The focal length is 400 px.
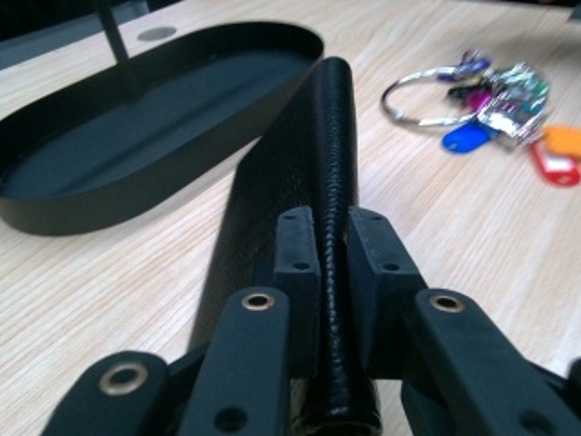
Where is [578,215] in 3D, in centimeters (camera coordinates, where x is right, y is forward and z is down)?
(15.6, 21.2, -0.2)

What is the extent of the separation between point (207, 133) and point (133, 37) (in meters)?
0.329

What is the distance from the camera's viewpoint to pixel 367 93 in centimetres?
33.3

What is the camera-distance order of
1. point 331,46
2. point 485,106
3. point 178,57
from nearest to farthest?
1. point 485,106
2. point 178,57
3. point 331,46

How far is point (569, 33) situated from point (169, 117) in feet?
1.285

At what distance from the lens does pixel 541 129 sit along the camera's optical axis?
25.6 cm

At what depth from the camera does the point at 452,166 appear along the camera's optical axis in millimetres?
252

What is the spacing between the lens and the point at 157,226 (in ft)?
0.781

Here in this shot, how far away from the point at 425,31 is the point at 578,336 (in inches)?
14.08

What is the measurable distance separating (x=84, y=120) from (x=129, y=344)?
0.772 feet

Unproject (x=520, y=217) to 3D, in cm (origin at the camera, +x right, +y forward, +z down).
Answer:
(12.6, 21.5, -0.1)

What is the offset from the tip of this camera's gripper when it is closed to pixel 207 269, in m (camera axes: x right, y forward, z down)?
(-0.054, 0.096, 0.020)

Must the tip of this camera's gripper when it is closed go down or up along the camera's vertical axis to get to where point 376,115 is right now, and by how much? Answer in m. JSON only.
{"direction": "up", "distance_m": 0.087}

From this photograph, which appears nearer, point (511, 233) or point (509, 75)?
point (511, 233)

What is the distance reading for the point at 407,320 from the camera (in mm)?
76

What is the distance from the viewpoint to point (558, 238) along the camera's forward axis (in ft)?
0.663

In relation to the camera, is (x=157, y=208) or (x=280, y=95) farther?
(x=280, y=95)

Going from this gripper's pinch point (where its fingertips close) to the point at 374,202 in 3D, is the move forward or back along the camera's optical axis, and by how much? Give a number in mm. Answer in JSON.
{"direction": "forward", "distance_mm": 122}

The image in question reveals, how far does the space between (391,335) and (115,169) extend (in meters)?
0.260

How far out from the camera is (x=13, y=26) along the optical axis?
4.575 feet

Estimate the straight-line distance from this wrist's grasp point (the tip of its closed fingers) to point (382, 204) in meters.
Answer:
0.129

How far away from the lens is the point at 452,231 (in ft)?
0.698

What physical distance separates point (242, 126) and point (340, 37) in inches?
8.72

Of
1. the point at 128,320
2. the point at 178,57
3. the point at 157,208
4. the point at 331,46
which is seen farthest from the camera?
the point at 331,46

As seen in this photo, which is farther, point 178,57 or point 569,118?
point 178,57

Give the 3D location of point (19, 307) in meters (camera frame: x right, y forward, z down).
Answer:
(-0.140, 0.202, 0.046)

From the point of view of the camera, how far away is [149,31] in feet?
1.659
